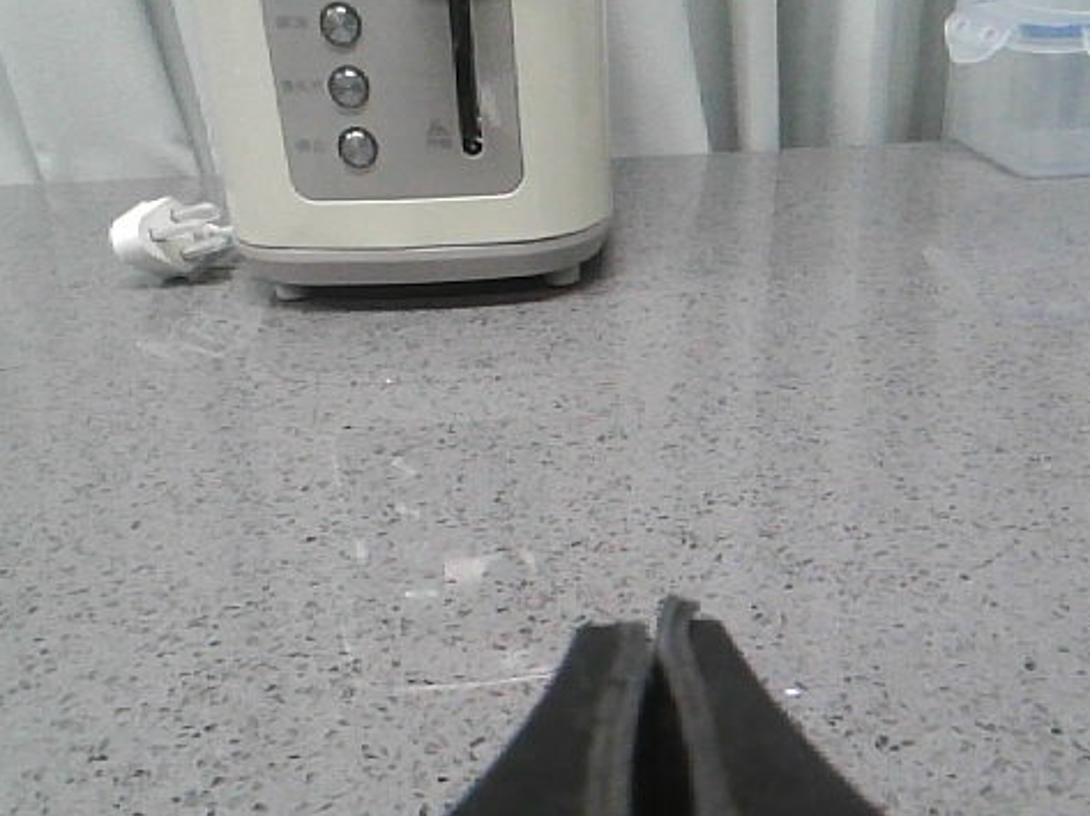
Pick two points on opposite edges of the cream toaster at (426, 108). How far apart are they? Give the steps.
Actual size ≈ 14.4 cm
Edges: (206, 112), (605, 105)
Apparent size = √((605 - 206)² + (112 - 105)²) = 399 px
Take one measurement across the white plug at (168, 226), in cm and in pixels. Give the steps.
Actual size ≈ 3.1 cm
Edges: (163, 200), (178, 274)
Apparent size = √((178 - 163)² + (274 - 200)²) = 76 px
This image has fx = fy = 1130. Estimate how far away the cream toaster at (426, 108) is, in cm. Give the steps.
Depth = focal length · actual size / apparent size = 1130 · 14.4 / 399 = 40.8 cm
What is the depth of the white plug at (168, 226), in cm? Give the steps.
Depth = focal length · actual size / apparent size = 1130 · 3.1 / 76 = 46.1 cm
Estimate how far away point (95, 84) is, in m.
0.62
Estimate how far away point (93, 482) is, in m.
0.32
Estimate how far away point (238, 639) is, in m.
0.25
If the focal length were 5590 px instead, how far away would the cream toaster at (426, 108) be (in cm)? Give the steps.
Depth = focal length · actual size / apparent size = 5590 · 14.4 / 399 = 201.7 cm
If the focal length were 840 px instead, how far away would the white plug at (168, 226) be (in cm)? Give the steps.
Depth = focal length · actual size / apparent size = 840 · 3.1 / 76 = 34.3 cm
